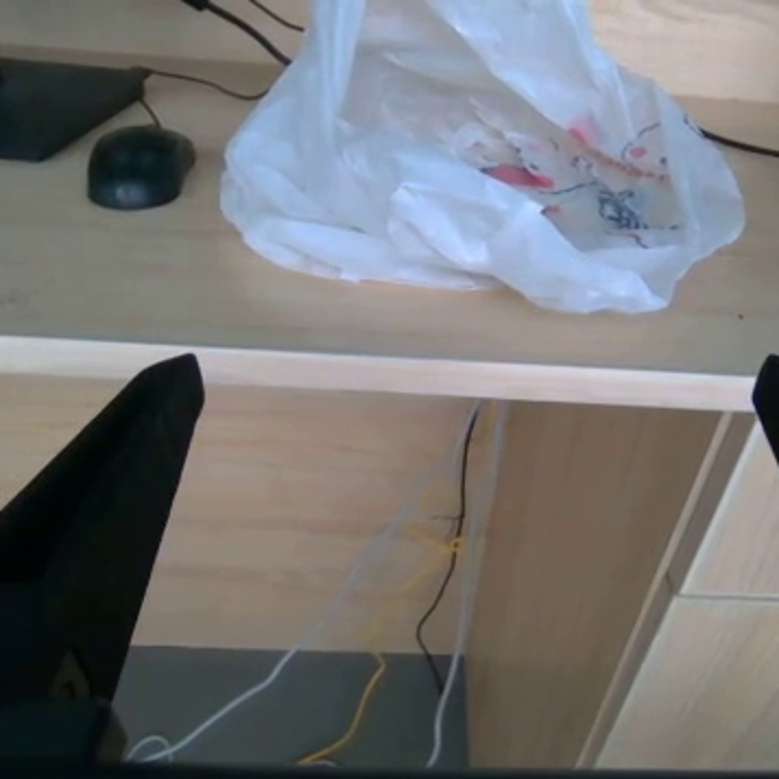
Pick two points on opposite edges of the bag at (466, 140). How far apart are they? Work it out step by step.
Physical size ~ 29.4 cm
Edge pixels: (253, 110), (731, 178)
Apparent size = sqrt((731 - 253)**2 + (178 - 110)**2) = 483 px
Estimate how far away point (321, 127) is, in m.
0.365
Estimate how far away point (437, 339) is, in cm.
32.4
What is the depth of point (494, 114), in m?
0.540
